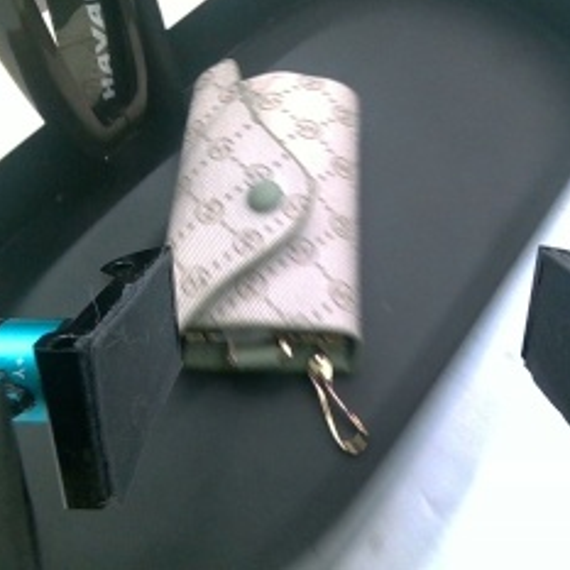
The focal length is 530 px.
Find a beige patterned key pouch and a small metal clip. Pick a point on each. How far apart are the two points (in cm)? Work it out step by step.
Beige patterned key pouch: pixel (265, 221), depth ≈ 15.6 cm
Small metal clip: pixel (321, 370), depth ≈ 16.2 cm
Difference in the image plane ≈ 4.8 cm
Depth difference = 16.2 - 15.6 = 0.6 cm
Total distance = √(difference in the image plane² + depth difference²) = √(4.8² + 0.6²) = 4.8 cm
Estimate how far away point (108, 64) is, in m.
0.15
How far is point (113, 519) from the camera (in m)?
0.15
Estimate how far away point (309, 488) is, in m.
0.15
